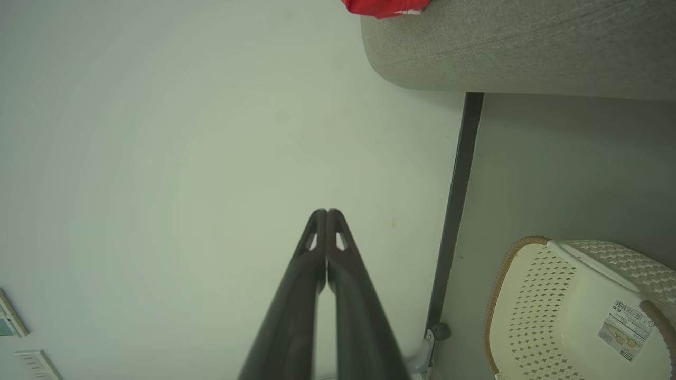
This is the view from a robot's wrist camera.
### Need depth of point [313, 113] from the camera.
About 573 millimetres.

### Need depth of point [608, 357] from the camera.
About 402 millimetres.

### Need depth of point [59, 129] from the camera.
About 476 millimetres.

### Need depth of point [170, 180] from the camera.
About 572 millimetres.

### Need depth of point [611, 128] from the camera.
About 376 millimetres.

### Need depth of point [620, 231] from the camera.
About 380 millimetres.

